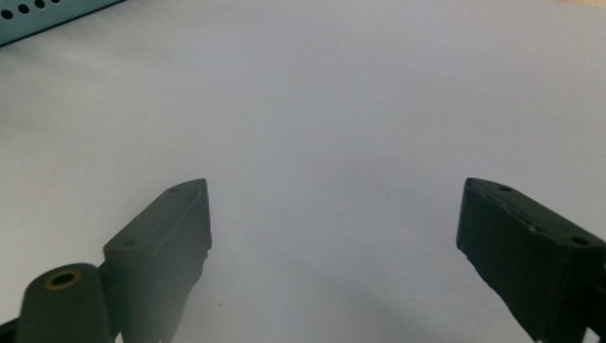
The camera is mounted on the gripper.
Prompt: Relative to the surface at (526,173), how far back does the surface at (437,131) sit? No need to be exact.
Response: Roughly 1 inch.

Prompt: Relative to the surface at (111,234), how far back does the surface at (211,70) sit? No need to be exact.
Response: Roughly 4 inches.

Prompt: Relative to the surface at (443,278), how far back does the surface at (564,149) sit? No need to be exact.
Response: Roughly 2 inches.

Prompt: How far off is the surface at (47,223) from whoever took this picture? No need to be exact.
Response: Roughly 7 inches.

Prompt: what is distance between the surface at (564,149) and the surface at (437,131)
No need to be exact.
Response: Roughly 3 inches.

